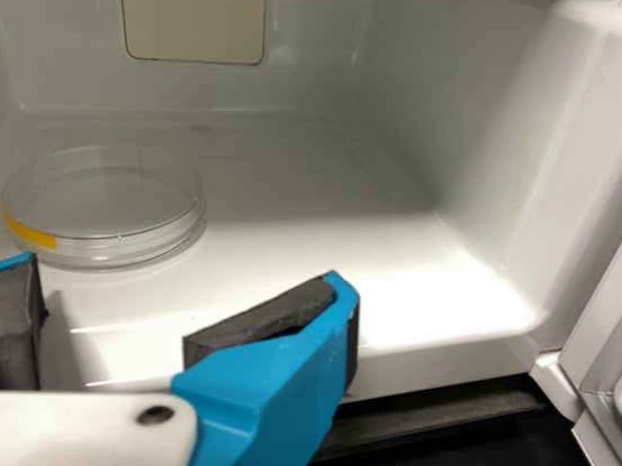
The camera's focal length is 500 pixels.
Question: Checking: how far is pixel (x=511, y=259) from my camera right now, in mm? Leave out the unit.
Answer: 242

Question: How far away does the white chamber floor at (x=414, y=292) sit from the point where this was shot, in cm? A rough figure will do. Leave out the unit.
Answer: 24

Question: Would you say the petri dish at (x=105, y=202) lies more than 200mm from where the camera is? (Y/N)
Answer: Y

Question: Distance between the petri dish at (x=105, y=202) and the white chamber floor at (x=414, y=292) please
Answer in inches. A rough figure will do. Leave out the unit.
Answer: 6

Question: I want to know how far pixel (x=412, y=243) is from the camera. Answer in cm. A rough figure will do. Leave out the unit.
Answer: 27

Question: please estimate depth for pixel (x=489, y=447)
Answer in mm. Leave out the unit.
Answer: 244

